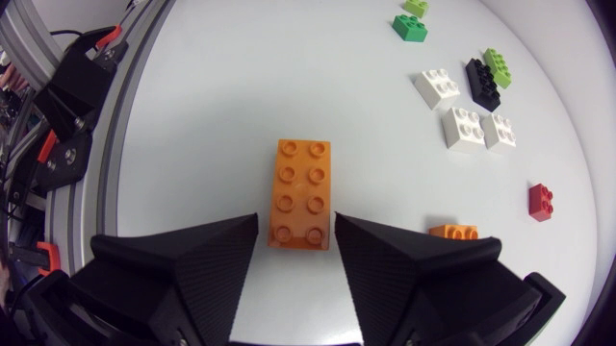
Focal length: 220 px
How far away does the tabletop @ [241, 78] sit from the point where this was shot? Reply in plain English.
The estimated depth of the tabletop @ [241, 78] from the camera is 17.7 cm.

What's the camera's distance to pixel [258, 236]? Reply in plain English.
The depth at pixel [258, 236] is 12.6 cm.

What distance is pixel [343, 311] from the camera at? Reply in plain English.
In this image, the depth of pixel [343, 311] is roughly 10.7 cm.

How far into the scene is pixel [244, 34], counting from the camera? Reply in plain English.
By my estimate, pixel [244, 34] is 20.5 cm from the camera.

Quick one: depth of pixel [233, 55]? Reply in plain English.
The distance from the camera to pixel [233, 55] is 19.0 cm.

